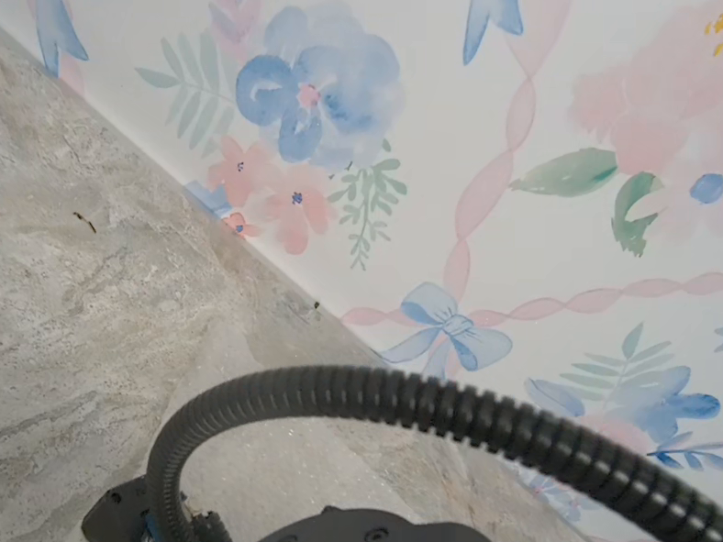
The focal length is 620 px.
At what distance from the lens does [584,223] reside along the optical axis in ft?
2.263

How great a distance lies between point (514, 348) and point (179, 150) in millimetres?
435

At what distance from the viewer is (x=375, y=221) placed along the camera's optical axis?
2.215 ft

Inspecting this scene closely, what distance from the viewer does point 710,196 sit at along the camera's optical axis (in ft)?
2.233

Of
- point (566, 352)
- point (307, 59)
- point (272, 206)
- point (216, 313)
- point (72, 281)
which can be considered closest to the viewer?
point (72, 281)

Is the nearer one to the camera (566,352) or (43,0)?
(43,0)

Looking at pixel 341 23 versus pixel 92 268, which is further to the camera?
pixel 341 23

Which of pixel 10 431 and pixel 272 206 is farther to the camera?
pixel 272 206

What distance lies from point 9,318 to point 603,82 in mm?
524

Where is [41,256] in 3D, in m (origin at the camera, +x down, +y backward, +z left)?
(-0.012, -0.410, 0.231)

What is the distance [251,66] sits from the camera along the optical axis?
0.585 meters

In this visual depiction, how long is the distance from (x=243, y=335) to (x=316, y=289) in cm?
18.2

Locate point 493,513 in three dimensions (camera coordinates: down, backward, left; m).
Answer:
(0.261, -0.738, -0.142)

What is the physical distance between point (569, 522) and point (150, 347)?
682 mm

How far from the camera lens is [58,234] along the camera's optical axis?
43.2cm

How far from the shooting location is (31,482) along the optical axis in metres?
0.313

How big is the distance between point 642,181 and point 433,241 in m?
0.189

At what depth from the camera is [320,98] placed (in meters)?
0.604

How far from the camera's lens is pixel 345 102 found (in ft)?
1.992

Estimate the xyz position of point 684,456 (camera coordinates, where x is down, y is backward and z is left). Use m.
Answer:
(0.221, -0.870, -0.384)

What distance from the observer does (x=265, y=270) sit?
639 millimetres

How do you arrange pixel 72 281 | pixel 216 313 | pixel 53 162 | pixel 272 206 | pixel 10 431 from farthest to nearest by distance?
pixel 272 206
pixel 216 313
pixel 53 162
pixel 72 281
pixel 10 431

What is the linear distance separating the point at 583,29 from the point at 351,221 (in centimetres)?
24.5
